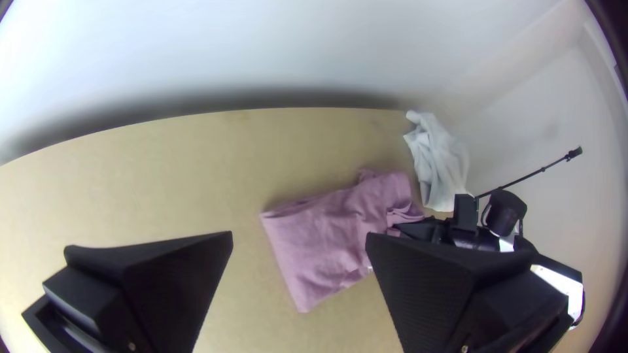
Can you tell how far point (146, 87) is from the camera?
32.0 cm.
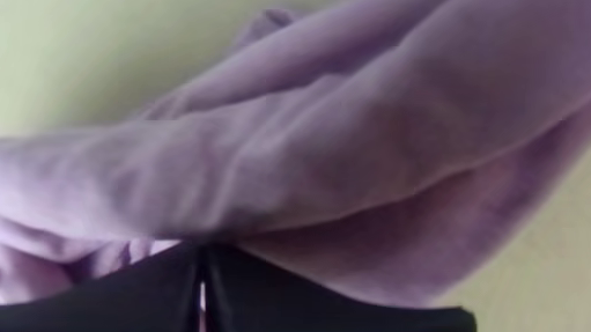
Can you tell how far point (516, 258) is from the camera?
22.4 cm.
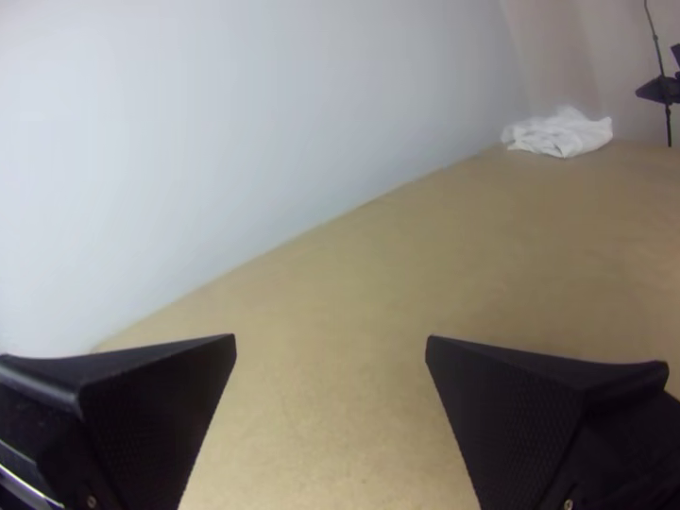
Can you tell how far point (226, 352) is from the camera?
9.8 cm.
